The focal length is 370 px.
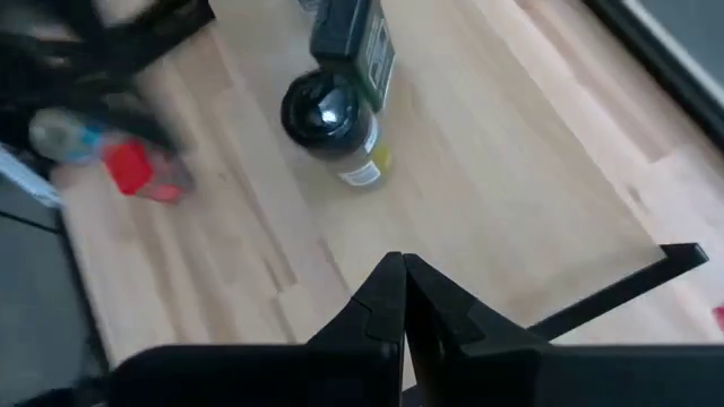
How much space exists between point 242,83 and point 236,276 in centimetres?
26.0

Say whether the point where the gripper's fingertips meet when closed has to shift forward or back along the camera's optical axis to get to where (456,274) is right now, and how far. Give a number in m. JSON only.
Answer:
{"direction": "forward", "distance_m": 0.147}

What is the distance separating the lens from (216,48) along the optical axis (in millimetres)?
519

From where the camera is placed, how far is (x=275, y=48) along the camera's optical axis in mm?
321

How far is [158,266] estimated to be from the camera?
47.9 centimetres

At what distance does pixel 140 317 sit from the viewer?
47.1cm

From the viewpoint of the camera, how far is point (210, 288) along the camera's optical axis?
457 mm

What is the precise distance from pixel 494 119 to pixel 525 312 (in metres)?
0.14

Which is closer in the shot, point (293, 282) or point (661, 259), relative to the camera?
point (661, 259)

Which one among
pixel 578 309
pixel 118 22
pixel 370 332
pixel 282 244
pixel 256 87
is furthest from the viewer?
pixel 118 22

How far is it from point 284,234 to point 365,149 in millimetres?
262

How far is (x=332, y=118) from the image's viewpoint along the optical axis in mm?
184

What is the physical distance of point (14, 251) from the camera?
21.01 inches

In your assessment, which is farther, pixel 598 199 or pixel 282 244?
pixel 282 244

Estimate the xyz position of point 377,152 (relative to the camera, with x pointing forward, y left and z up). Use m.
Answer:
(0.237, -0.005, 0.035)

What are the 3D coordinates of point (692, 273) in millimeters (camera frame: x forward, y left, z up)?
(349, -312, -65)

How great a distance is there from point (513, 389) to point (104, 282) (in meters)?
0.59

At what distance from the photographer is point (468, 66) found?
0.916ft

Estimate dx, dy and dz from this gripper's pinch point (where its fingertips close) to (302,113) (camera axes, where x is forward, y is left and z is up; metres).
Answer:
(0.076, 0.044, 0.065)

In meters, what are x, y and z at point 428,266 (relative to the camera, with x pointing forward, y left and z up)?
(0.095, -0.015, -0.016)

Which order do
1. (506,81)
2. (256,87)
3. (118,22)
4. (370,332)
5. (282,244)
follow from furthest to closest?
(118,22) > (282,244) > (256,87) > (506,81) > (370,332)

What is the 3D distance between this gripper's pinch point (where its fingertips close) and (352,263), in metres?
0.17

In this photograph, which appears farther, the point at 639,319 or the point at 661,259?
the point at 639,319

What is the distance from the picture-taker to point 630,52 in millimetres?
395

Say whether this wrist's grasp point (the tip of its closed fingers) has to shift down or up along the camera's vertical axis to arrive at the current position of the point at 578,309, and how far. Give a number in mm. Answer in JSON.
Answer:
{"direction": "down", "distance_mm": 41}

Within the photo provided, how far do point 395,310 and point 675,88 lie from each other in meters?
0.46
